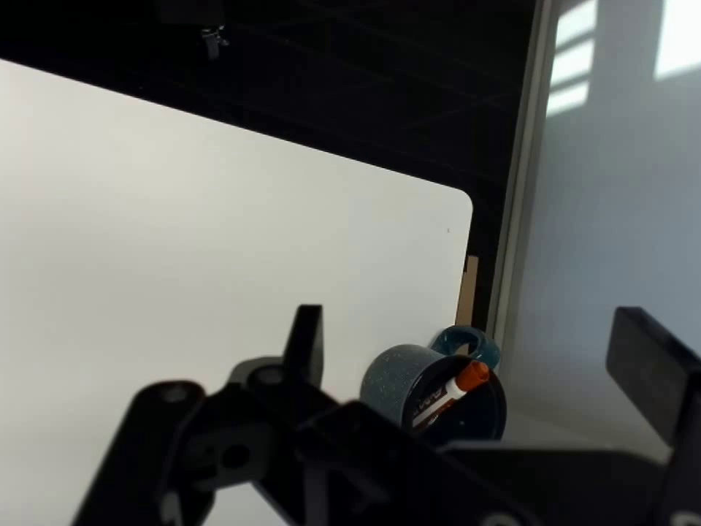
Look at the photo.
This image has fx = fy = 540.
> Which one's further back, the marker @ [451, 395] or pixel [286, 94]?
Pixel [286, 94].
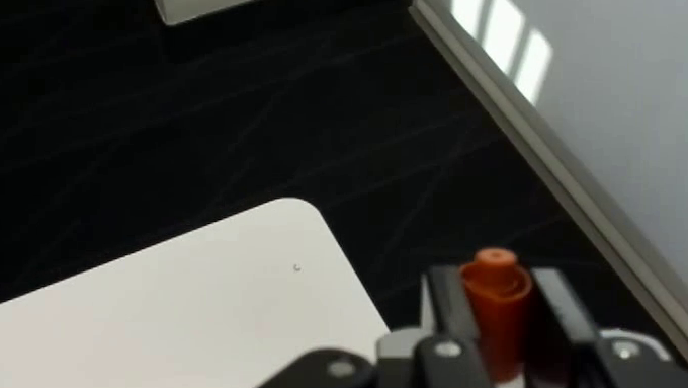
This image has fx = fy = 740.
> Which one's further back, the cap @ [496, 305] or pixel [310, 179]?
Pixel [310, 179].
